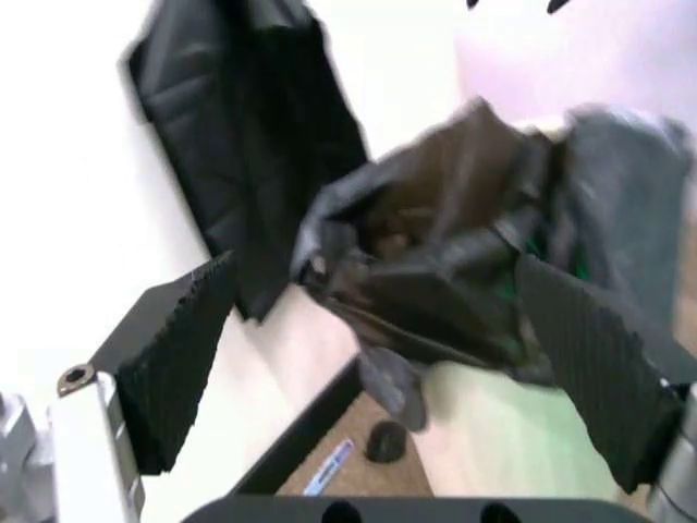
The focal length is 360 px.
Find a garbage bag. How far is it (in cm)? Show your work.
Pixel: (237, 93)
Endpoints: (176, 177), (342, 98)
Size in the image = sqrt((342 - 176)**2 + (177 - 98)**2) = 184 px
Real size ~ 22.4 cm
Distance = focal length * real size / size in the image = 360 * 22.4 / 184 = 43.8 cm
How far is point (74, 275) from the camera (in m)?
0.380
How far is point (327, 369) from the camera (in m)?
0.592
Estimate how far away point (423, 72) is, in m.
0.714
